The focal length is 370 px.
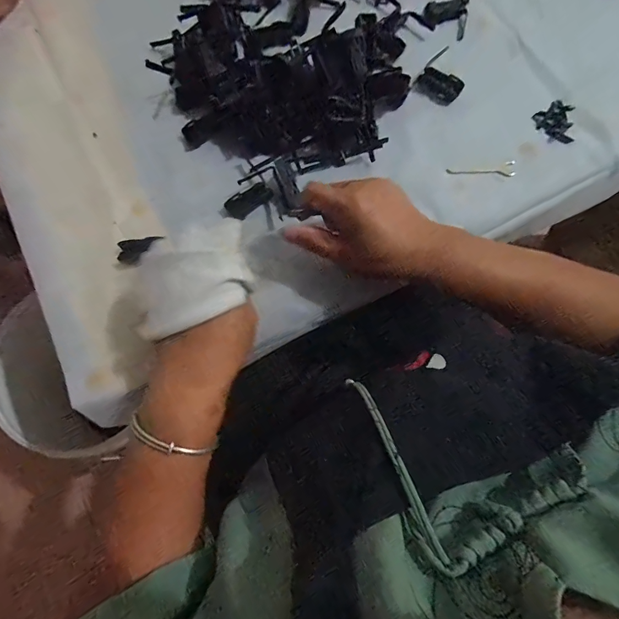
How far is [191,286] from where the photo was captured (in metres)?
0.258

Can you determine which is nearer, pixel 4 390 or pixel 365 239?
pixel 365 239

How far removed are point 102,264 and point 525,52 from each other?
0.490m

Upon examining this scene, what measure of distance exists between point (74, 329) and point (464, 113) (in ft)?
1.450

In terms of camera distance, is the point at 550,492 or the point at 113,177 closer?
the point at 550,492

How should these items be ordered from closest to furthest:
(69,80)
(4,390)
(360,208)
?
1. (360,208)
2. (69,80)
3. (4,390)

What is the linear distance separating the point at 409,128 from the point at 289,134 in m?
0.126

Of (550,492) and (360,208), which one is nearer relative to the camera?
(550,492)

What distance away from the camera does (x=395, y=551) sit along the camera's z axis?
0.171 meters

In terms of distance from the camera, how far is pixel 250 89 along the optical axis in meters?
0.381

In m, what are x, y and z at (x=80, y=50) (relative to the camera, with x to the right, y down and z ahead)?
(-0.260, -0.293, 0.421)

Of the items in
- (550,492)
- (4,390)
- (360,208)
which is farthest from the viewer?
(4,390)

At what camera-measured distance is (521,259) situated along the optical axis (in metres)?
0.289

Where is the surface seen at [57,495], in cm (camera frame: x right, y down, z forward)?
(-58.8, 43.4, 86.9)

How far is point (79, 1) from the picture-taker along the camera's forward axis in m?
0.448

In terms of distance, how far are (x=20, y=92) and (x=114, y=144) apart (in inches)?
4.41

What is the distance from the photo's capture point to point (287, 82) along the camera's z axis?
1.240 ft

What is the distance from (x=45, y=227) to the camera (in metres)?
0.358

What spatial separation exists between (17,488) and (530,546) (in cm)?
104.7

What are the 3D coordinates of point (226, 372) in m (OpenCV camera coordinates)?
(-0.060, 0.046, 0.269)

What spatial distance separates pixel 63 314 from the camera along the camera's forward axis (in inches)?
13.13

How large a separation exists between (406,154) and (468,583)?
36.0 cm

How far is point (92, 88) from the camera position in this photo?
0.406 meters
